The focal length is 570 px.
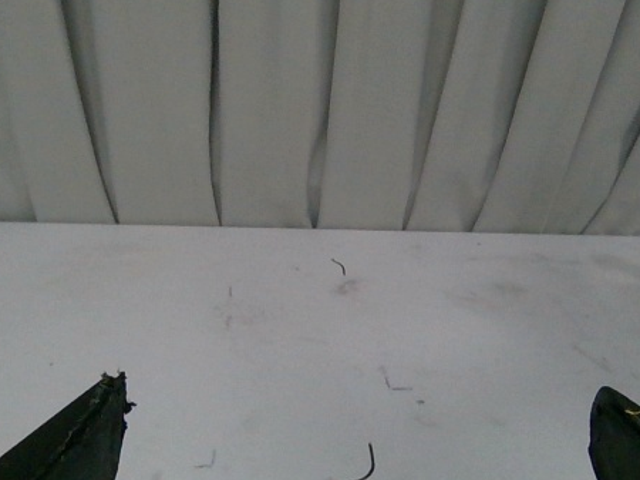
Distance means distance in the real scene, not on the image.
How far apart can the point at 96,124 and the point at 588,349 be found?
547 mm

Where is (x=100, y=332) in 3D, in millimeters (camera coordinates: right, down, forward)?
(-201, 84, 508)

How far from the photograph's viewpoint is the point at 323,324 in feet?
1.767

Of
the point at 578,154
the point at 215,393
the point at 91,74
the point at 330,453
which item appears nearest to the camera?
the point at 330,453

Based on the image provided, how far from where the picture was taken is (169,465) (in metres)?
0.384

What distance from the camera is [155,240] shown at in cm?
65.6

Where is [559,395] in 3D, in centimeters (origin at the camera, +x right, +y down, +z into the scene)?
(19.9, 12.9, 47.3)

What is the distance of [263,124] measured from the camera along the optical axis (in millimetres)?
608

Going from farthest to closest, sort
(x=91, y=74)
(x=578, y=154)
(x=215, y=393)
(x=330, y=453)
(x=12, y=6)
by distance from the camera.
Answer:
1. (x=578, y=154)
2. (x=91, y=74)
3. (x=12, y=6)
4. (x=215, y=393)
5. (x=330, y=453)

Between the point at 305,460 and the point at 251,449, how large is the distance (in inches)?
1.57

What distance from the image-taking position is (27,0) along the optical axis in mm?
521

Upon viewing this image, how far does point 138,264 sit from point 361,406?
30.0cm

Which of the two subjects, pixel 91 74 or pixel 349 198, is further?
pixel 349 198

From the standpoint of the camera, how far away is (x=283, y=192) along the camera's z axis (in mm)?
664

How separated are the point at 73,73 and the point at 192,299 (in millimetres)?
257

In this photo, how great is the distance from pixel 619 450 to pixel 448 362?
0.420m

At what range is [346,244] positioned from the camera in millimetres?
672

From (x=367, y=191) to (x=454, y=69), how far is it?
0.536 feet

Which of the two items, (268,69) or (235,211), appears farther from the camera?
(235,211)

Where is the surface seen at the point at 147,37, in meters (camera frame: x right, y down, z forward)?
(-0.168, -0.195, 0.550)

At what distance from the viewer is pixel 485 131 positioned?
63.1 centimetres

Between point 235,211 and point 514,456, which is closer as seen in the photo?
point 514,456

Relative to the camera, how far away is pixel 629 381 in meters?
0.493
